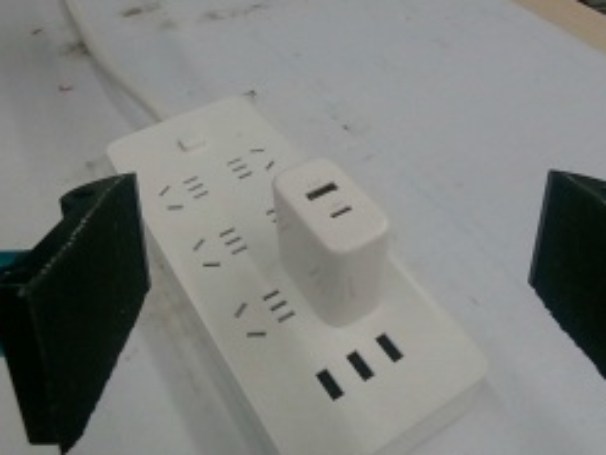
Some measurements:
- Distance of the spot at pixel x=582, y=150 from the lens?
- 32.3 centimetres
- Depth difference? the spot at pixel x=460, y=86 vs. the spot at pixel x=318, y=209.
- 18.0 centimetres
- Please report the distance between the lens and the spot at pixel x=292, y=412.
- 19.2 centimetres
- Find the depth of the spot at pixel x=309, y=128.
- 34.5 centimetres
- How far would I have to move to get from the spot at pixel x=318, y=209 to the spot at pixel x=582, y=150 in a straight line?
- 21.5 centimetres
